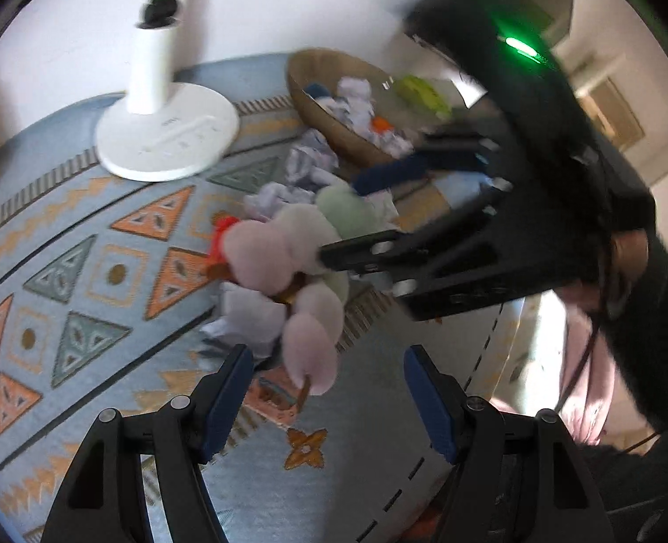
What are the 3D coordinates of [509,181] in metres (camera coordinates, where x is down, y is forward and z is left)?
(-0.038, 0.093, -0.074)

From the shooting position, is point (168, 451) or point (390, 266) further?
point (390, 266)

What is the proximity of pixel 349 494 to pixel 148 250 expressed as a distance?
0.810ft

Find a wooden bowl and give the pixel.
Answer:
(321, 115)

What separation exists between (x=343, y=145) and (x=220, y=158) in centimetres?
12.1

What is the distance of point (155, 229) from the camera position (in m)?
0.175

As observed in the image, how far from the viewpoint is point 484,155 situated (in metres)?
0.106

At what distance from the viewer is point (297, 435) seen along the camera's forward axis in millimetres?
168

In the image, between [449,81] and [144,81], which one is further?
[449,81]

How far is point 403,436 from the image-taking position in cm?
20.6

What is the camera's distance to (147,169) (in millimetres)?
173

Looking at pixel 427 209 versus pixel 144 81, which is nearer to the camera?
pixel 144 81

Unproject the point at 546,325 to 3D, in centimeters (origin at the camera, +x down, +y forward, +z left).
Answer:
(25.3, 99.7, -103.2)

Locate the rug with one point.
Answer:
(86, 270)

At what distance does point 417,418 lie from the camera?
21.9 centimetres

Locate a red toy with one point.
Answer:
[221,239]

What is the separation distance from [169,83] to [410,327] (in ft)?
1.187

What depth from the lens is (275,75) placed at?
32.6cm

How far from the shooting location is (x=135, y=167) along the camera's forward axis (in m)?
0.167

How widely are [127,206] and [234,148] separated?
0.121 metres
